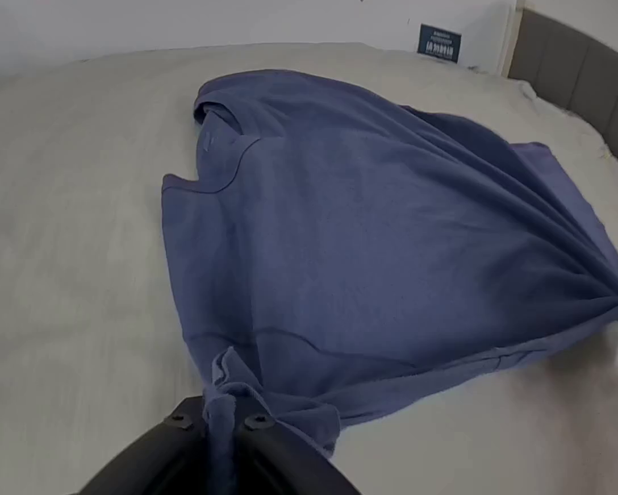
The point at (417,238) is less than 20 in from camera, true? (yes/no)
yes

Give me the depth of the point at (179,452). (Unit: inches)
2.7 in

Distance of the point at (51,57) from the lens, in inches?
27.0 in

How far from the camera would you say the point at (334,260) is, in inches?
9.0 in

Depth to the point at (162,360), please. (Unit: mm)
166 mm

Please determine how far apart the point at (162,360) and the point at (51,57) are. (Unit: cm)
112.6 cm

